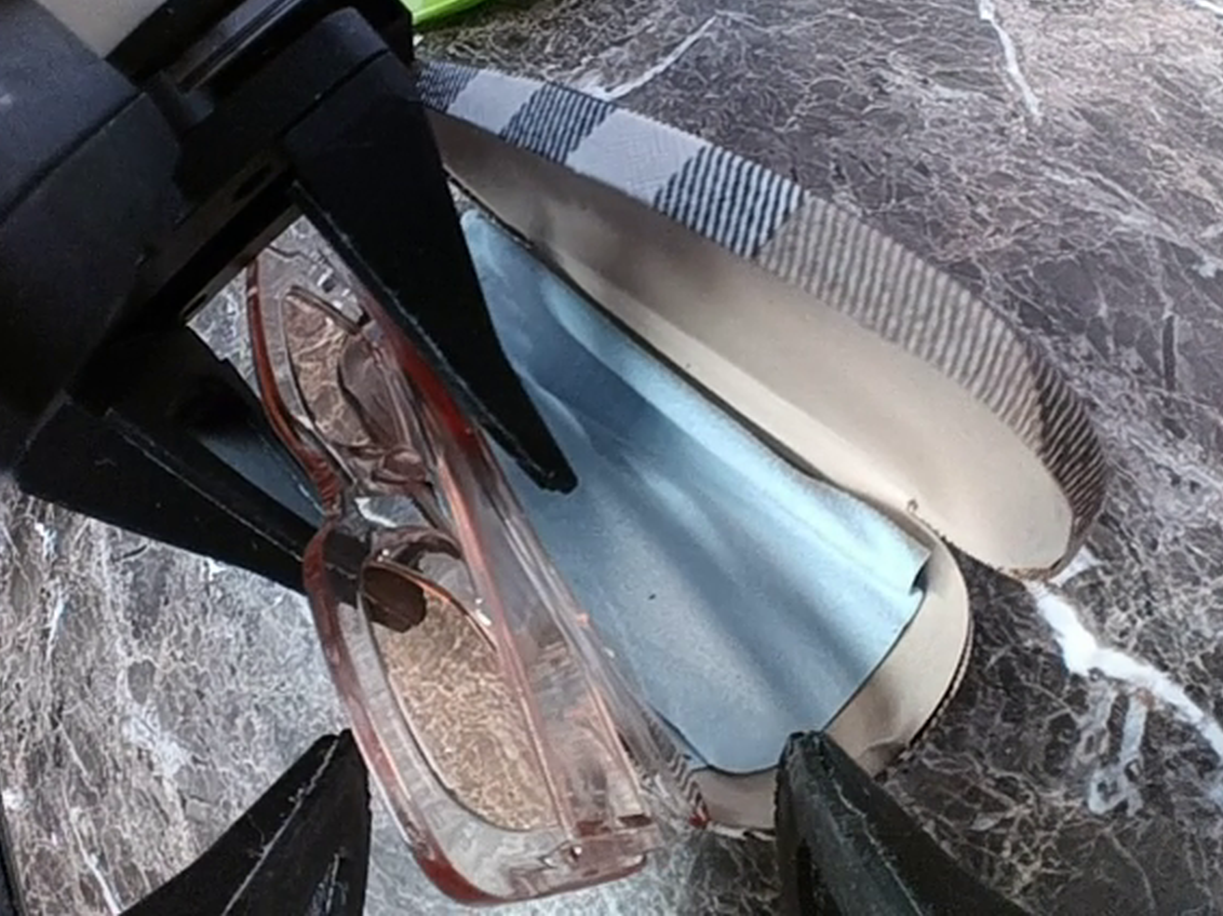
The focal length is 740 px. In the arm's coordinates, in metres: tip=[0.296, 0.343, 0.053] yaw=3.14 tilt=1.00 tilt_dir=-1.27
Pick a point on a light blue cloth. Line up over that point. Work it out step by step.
Light blue cloth: at (750, 590)
Going straight down, the gripper lands at: (669, 769)
Gap right in the picture: about 0.020 m
Gap up in the picture: about 0.031 m
Picture right, in the arm's axes = (cos(yaw), sin(yaw)) = (cos(3.14), sin(3.14)) = (-1.000, 0.002)
Picture up, in the arm's axes = (-sin(yaw), cos(yaw)) = (-0.002, -1.000)
Move = gap right * picture right + gap up * picture up = 0.020 * (-1.000, 0.002) + 0.031 * (-0.002, -1.000) = (-0.020, -0.031) m
New position = tip + move = (0.296, 0.343) + (-0.020, -0.031) = (0.276, 0.312) m
Length of the move = sqrt((-0.020)^2 + (-0.031)^2) = 0.037 m
Lined up already (within 0.02 m)? 0.037 >= 0.02, so no
